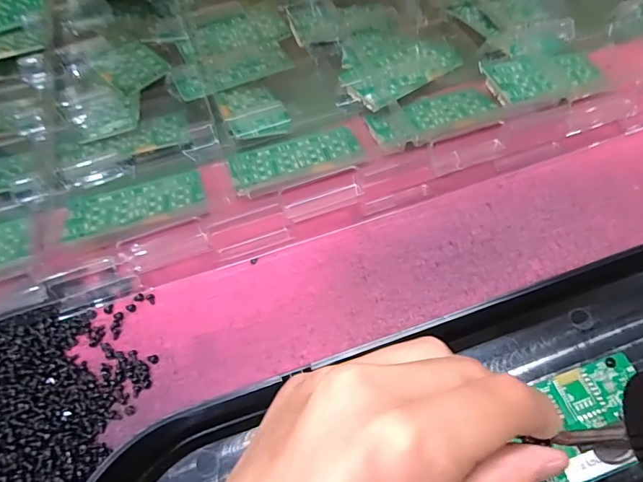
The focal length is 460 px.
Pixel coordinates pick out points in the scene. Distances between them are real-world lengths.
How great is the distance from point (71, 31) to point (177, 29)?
0.099m

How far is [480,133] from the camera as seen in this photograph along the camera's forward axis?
31.2cm

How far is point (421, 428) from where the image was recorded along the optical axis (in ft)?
0.383

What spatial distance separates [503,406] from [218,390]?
0.570 feet

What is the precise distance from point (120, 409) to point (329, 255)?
14.9 cm

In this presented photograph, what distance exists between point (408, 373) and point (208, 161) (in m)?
0.239

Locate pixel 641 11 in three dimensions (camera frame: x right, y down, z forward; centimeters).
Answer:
(25.5, -18.3, 36.4)

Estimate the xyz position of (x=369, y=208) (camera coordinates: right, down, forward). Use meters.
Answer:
(0.032, -0.022, 0.311)

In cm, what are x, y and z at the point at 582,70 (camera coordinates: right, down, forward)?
(20.5, -13.4, 35.9)

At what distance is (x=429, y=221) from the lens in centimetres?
30.7

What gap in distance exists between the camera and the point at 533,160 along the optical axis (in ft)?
1.059

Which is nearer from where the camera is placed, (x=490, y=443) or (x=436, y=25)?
(x=490, y=443)

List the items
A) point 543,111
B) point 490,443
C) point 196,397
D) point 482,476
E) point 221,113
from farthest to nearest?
point 221,113 → point 543,111 → point 196,397 → point 482,476 → point 490,443

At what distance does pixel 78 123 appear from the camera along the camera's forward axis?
359mm

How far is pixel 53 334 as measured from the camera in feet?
0.919

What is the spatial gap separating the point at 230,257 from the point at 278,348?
0.070 m

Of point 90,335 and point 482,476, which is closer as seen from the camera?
point 482,476

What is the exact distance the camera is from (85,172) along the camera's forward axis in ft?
1.096

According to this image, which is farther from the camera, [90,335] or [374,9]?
[374,9]

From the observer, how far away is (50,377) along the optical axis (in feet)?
0.869

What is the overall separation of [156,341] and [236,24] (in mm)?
288

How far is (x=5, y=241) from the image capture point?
0.311 m

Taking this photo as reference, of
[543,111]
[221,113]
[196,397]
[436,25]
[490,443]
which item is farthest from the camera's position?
[436,25]
